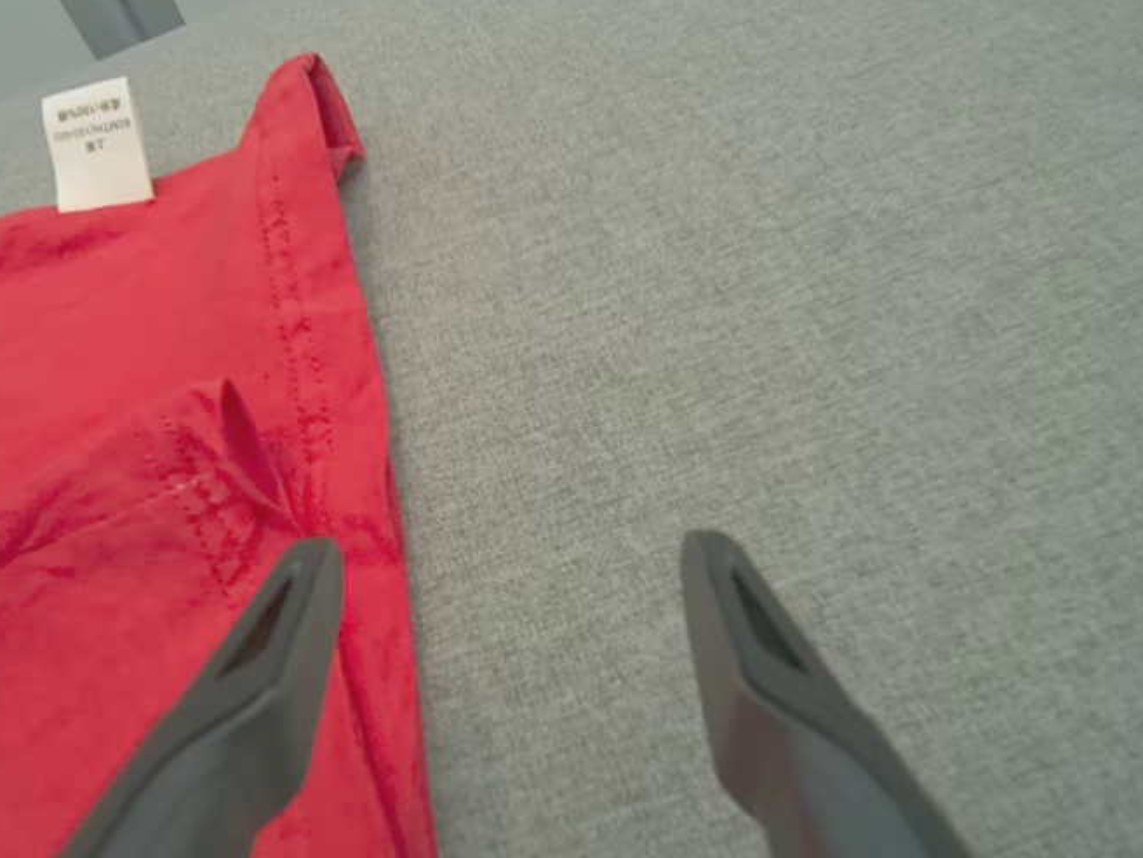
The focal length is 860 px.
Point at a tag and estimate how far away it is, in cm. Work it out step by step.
Pixel: (96, 141)
Endpoints: (83, 88), (106, 204)
Size in the image = √((106 − 83)² + (204 − 88)²) = 118 px
Actual size ≈ 3.1 cm
Depth = focal length × actual size ÷ size in the image = 860 × 3.1 ÷ 118 = 22.6 cm
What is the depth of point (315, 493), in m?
0.149
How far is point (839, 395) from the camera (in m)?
0.147
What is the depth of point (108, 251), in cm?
22.1
